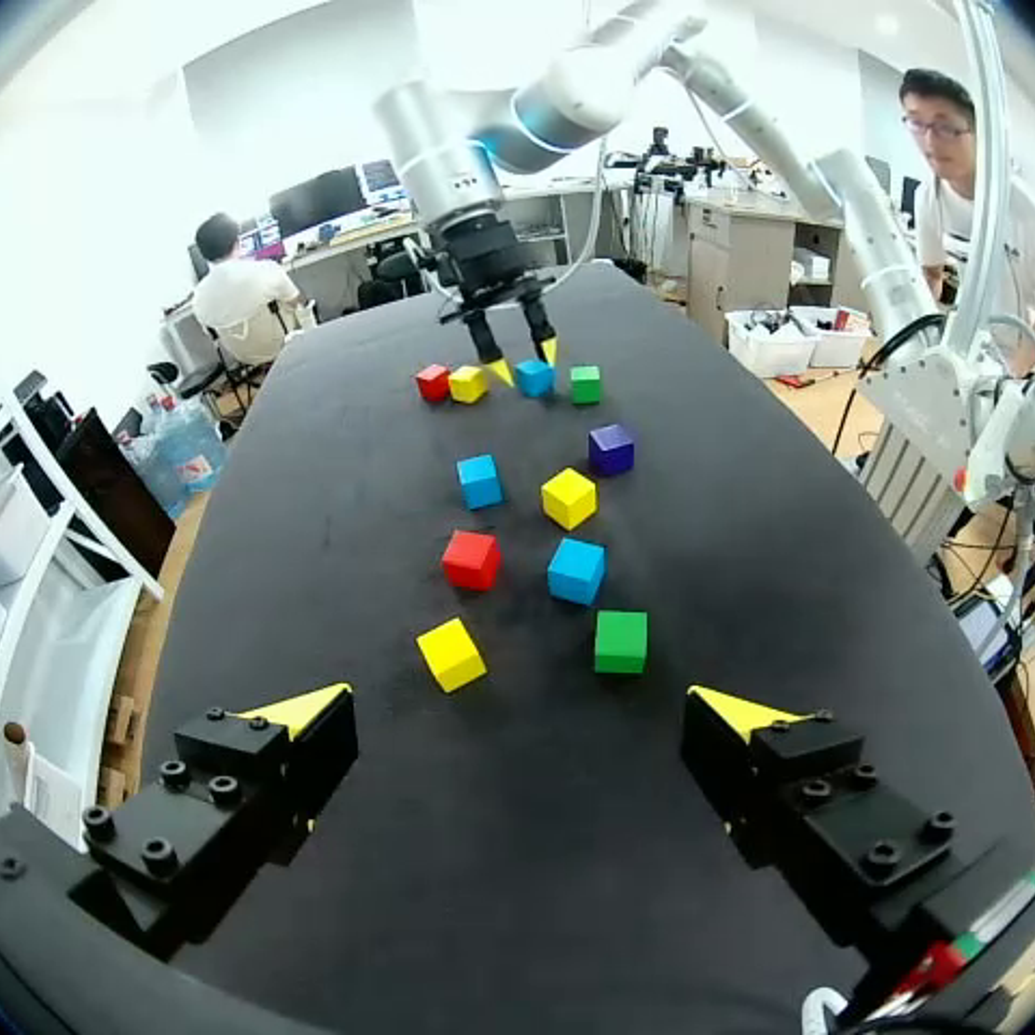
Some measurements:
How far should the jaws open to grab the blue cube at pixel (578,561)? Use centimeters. 3.6 centimeters
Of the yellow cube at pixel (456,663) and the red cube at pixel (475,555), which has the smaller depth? The yellow cube
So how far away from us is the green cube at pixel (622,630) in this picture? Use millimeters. 261 millimeters
